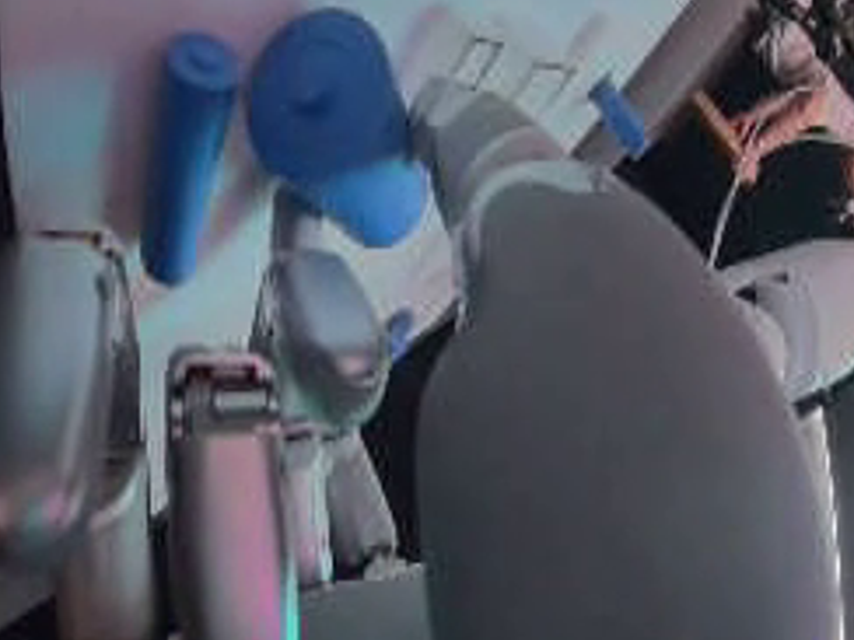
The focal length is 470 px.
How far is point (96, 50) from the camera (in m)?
0.068
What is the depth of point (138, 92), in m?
0.081
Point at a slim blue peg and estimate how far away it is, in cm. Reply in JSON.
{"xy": [187, 148], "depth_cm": 8.1}
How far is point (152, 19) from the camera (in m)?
0.072
